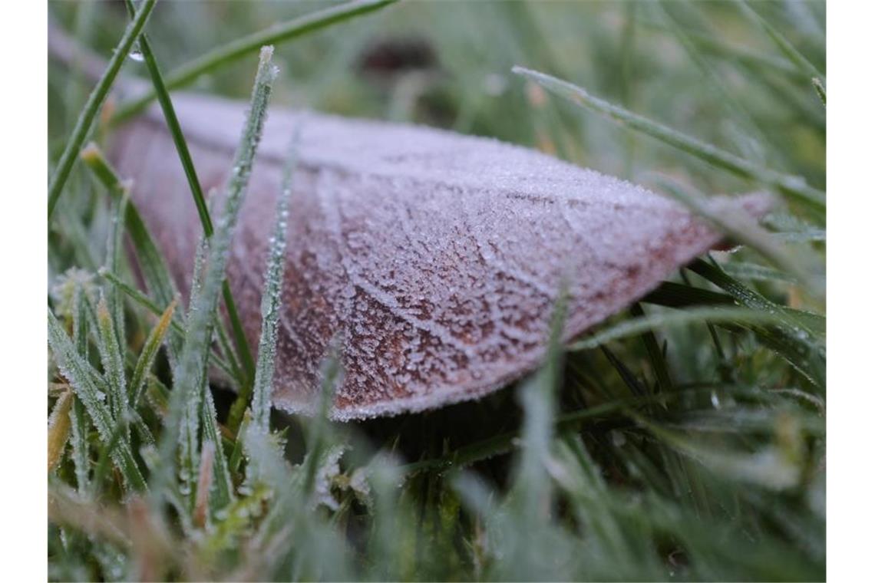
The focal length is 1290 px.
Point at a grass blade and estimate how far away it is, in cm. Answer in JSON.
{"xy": [212, 285], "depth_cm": 13.2}
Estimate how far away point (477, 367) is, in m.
0.130
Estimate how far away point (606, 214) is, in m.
0.131
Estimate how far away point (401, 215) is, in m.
0.152
